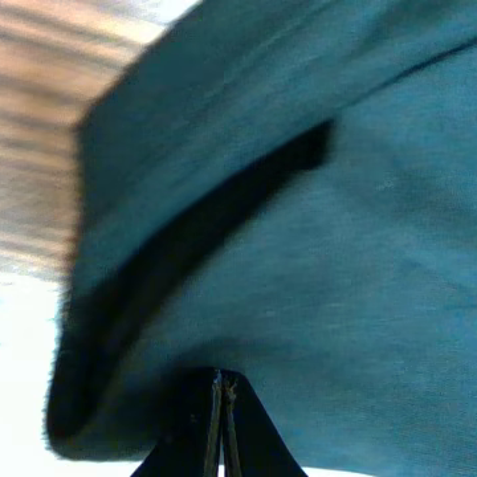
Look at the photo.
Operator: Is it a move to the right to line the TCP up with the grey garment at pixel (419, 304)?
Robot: yep
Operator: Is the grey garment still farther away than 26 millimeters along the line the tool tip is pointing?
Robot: yep
